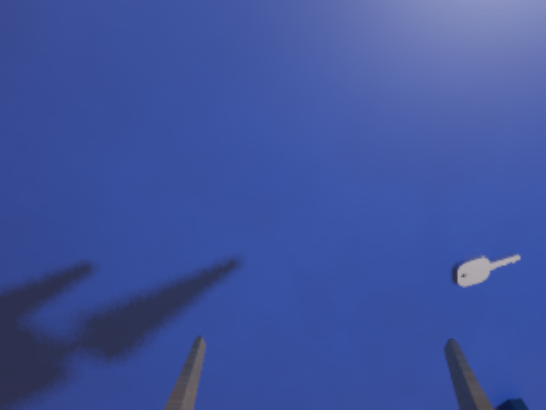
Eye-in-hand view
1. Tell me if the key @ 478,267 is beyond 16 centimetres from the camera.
Yes
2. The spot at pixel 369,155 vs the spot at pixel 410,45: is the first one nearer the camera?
No
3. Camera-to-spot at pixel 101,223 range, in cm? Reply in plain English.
Roughly 21.9 centimetres from the viewpoint.
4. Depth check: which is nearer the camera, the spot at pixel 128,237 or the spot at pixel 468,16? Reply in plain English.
Going with the spot at pixel 468,16.
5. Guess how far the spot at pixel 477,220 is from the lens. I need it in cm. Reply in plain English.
23.4 centimetres, roughly.
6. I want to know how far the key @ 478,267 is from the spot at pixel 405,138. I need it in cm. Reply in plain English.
approx 11.8 centimetres
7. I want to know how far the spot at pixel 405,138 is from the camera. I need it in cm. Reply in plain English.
Depth: 20.3 centimetres.
